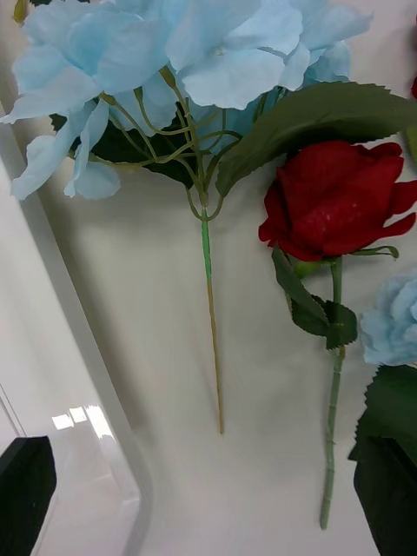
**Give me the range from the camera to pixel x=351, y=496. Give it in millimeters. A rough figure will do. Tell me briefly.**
That's 292 mm.

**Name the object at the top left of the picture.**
It is a cluster of light blue artificial-looking flowers.

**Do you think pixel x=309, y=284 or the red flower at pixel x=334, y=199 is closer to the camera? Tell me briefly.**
Looks like the red flower at pixel x=334, y=199.

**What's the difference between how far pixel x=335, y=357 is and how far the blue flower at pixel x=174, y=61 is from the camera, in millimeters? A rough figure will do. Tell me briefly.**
Pixel x=335, y=357 sits 145 mm further back.

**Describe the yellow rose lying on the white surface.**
The rose is not yellow; it is a deep red rose with a green stem and leaves.

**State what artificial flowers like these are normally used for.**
They are normally used for decoration, such as in a vase or floral arrangement.

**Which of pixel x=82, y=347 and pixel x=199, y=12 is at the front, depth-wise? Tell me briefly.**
Pixel x=199, y=12, by the look of it.

